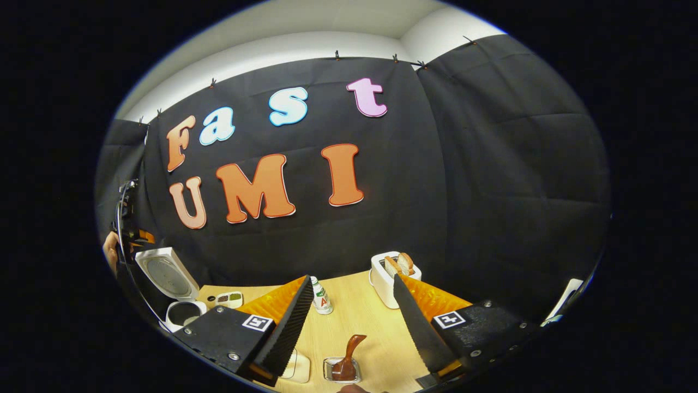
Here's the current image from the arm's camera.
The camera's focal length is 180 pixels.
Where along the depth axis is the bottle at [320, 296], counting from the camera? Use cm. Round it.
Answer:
48 centimetres
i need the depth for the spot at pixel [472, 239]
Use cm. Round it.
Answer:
73 centimetres
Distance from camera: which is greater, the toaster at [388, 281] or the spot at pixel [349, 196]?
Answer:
The spot at pixel [349, 196]
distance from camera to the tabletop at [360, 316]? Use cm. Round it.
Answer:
47 centimetres
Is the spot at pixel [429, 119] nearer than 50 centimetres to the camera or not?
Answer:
No
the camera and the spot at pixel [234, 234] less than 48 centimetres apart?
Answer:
No
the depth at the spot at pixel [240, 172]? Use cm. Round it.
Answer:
69 centimetres
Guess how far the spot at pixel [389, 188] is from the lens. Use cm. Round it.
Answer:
83 centimetres
